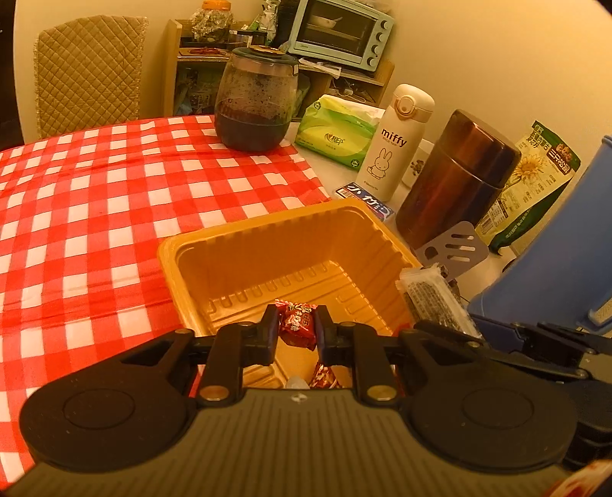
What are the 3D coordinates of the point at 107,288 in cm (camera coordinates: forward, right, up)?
(21.6, -17.4, -4.3)

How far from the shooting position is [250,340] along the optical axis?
9.7cm

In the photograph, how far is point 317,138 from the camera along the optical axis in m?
0.477

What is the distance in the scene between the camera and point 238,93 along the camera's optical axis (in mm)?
363

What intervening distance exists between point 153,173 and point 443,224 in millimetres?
389

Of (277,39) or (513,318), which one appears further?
(277,39)

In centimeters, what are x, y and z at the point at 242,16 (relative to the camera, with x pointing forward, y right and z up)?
(90.5, -23.3, 94.0)

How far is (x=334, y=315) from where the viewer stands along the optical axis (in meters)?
0.267

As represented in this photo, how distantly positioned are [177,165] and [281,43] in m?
0.846

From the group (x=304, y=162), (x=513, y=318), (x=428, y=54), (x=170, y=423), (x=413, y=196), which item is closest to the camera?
(x=170, y=423)

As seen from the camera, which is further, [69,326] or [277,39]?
[277,39]

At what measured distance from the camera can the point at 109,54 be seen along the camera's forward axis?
0.646m

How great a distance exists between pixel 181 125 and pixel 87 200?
237 mm

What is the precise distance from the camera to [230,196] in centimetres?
34.9

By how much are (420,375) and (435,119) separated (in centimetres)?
111.5

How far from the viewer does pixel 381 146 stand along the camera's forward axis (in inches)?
14.93

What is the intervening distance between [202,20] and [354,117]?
0.785 m

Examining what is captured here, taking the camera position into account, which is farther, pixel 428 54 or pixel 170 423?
pixel 428 54

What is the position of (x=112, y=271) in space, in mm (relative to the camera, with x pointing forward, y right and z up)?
(230, -177, -29)

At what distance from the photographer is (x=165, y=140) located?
40.5 centimetres

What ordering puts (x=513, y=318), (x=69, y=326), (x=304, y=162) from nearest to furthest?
(x=69, y=326), (x=513, y=318), (x=304, y=162)

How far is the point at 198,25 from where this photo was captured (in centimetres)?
75.4

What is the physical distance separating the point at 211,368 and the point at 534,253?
12.64 inches
